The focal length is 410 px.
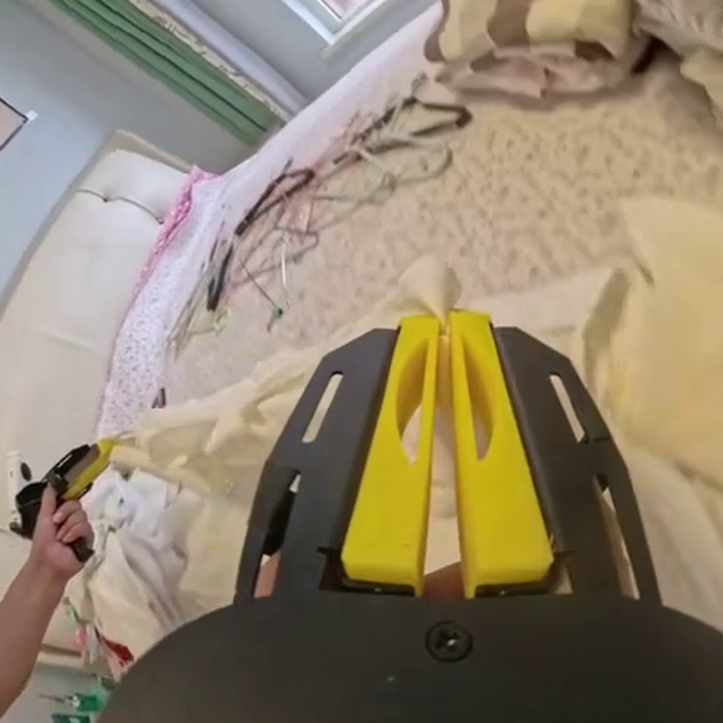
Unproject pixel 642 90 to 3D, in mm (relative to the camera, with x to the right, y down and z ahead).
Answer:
(327, -328, 344)

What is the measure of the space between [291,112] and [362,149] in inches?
58.96

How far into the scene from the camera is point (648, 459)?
0.244 m

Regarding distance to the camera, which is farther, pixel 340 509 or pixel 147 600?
pixel 147 600

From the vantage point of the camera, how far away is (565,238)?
37.6 cm

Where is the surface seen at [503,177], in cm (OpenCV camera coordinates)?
(18.1, -24.3, 48.1)

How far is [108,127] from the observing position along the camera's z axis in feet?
5.800

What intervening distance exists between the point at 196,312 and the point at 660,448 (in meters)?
1.252

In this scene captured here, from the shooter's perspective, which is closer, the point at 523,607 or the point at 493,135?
the point at 523,607

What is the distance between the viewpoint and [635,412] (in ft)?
0.759

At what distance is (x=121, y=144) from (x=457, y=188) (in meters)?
1.924

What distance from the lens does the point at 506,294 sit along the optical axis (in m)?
0.410

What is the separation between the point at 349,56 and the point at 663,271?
225.2 centimetres

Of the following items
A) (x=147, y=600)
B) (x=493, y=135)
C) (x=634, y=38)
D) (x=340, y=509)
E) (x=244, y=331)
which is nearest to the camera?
(x=340, y=509)

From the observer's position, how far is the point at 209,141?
2174 millimetres

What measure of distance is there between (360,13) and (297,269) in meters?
1.809

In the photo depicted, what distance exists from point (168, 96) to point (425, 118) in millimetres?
2065

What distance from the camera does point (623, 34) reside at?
0.291 meters

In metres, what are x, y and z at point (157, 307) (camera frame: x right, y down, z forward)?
(-0.767, -0.182, 1.456)

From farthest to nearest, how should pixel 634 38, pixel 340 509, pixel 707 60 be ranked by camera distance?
pixel 634 38
pixel 707 60
pixel 340 509

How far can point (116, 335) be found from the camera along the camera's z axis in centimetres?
140.3

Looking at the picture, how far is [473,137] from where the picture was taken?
1.823ft

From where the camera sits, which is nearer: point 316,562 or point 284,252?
point 316,562
